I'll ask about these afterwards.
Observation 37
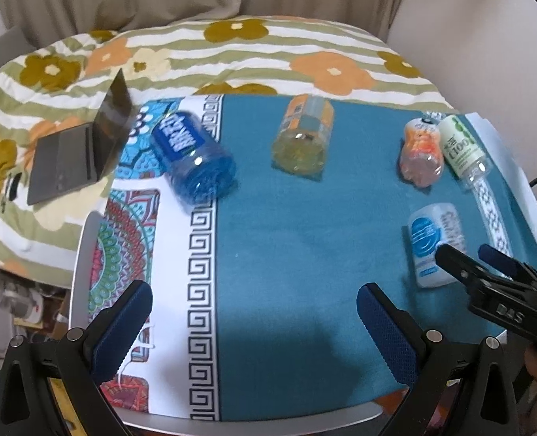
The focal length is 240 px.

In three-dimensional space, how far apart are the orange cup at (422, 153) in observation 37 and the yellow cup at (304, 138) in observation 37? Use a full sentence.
The real-world distance between the orange cup at (422, 153) in observation 37 and the yellow cup at (304, 138) in observation 37 is approximately 5.8 in.
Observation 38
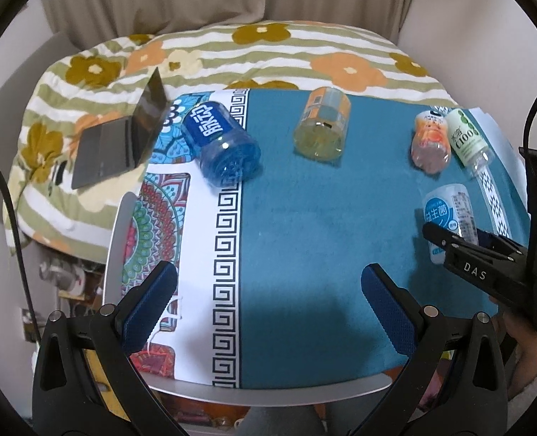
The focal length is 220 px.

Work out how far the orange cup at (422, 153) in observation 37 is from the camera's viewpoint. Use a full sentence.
Along the camera's viewing axis, the orange cup at (422, 153) in observation 37 is 9.3 in out.
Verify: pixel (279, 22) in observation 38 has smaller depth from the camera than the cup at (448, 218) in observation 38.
no
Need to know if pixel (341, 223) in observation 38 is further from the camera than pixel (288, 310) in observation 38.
yes
